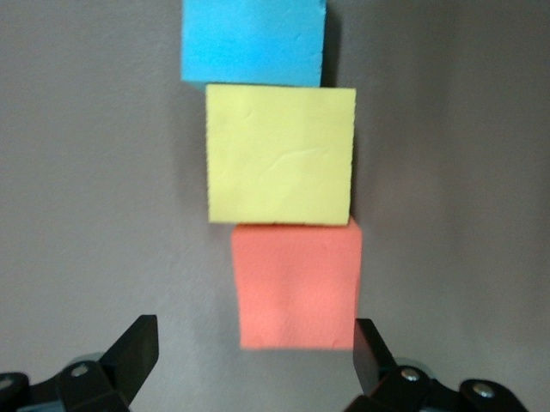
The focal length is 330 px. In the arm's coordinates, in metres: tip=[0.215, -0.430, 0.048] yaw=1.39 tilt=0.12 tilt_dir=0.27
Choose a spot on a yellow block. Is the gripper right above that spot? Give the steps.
Yellow block: pixel (279, 142)
Going straight down, the gripper lands at: (256, 332)
Error right in the picture ~ 0.014 m
Error up in the picture ~ 0.093 m
Picture right, in the arm's axes = (cos(yaw), sin(yaw)) = (cos(1.39), sin(1.39)) = (0.180, 0.984)
Picture up, in the arm's axes = (-sin(yaw), cos(yaw)) = (-0.984, 0.180)
Move = error right * picture right + error up * picture up = 0.014 * (0.180, 0.984) + 0.093 * (-0.984, 0.180) = (-0.089, 0.031) m
Target = tip + move = (0.215, -0.430) + (-0.089, 0.031) = (0.126, -0.399) m
Distance to move = sqrt((-0.089)**2 + 0.031**2) = 0.094 m
Lined up (within 0.02 m)? 0.094 >= 0.02, so no
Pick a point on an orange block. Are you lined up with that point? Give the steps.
Orange block: pixel (296, 272)
Going straight down, the gripper lands at: (256, 332)
Error right in the picture ~ 0.020 m
Error up in the picture ~ 0.032 m
Picture right, in the arm's axes = (cos(yaw), sin(yaw)) = (cos(1.39), sin(1.39)) = (0.180, 0.984)
Picture up, in the arm's axes = (-sin(yaw), cos(yaw)) = (-0.984, 0.180)
Move = error right * picture right + error up * picture up = 0.020 * (0.180, 0.984) + 0.032 * (-0.984, 0.180) = (-0.028, 0.025) m
Target = tip + move = (0.215, -0.430) + (-0.028, 0.025) = (0.187, -0.405) m
Distance to move = sqrt((-0.028)**2 + 0.025**2) = 0.038 m
Lined up (within 0.02 m)? 0.038 >= 0.02, so no
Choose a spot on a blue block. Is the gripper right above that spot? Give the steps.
Blue block: pixel (254, 42)
Going straight down, the gripper lands at: (256, 332)
Error right in the picture ~ 0.004 m
Error up in the picture ~ 0.135 m
Picture right, in the arm's axes = (cos(yaw), sin(yaw)) = (cos(1.39), sin(1.39)) = (0.180, 0.984)
Picture up, in the arm's axes = (-sin(yaw), cos(yaw)) = (-0.984, 0.180)
Move = error right * picture right + error up * picture up = 0.004 * (0.180, 0.984) + 0.135 * (-0.984, 0.180) = (-0.132, 0.028) m
Target = tip + move = (0.215, -0.430) + (-0.132, 0.028) = (0.083, -0.402) m
Distance to move = sqrt((-0.132)**2 + 0.028**2) = 0.135 m
Lined up (within 0.02 m)? 0.135 >= 0.02, so no
